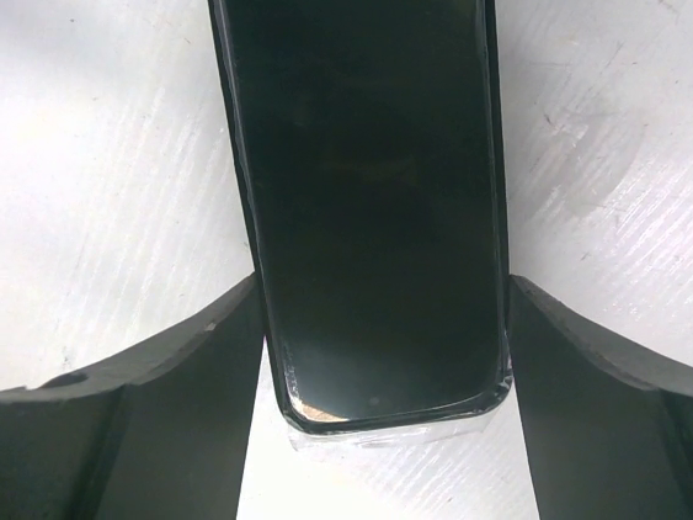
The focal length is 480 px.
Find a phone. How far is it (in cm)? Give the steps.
Location: (355, 33)
Edges: (238, 183), (503, 166)
Apparent size = √((503 − 238)² + (183 − 166)²) = 266 px
Real size ≈ 7.4 cm
Depth = focal length × real size / apparent size = 480 × 7.4 / 266 = 13.4 cm
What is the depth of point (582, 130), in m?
0.150
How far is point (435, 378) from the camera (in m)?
0.150
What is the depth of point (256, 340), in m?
0.129
